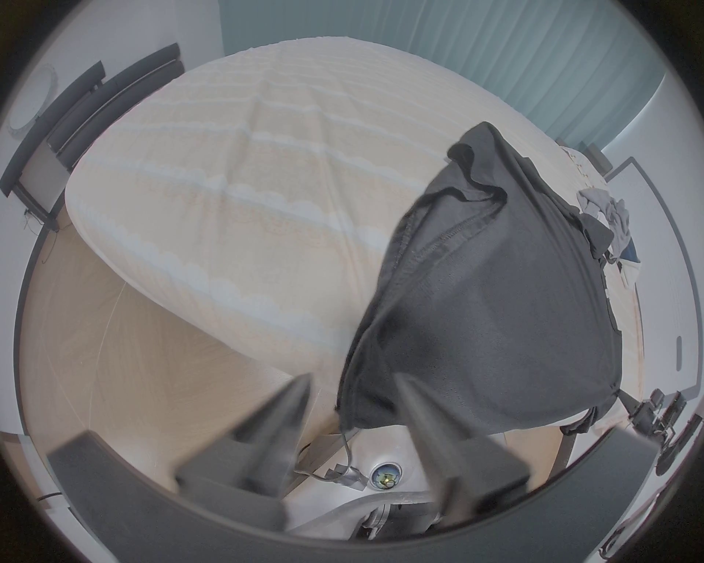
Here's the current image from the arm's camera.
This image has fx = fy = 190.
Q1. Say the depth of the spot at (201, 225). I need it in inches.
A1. 4.6

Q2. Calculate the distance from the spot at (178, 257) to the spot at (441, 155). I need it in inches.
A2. 10.9

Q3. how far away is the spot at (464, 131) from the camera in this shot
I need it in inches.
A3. 9.1

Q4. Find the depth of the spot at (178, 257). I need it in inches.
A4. 4.2

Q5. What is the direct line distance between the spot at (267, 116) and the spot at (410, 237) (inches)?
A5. 8.3

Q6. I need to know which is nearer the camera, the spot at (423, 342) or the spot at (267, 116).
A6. spot at (423, 342)

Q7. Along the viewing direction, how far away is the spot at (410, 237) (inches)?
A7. 5.5

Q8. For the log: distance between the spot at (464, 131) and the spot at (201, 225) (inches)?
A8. 14.9

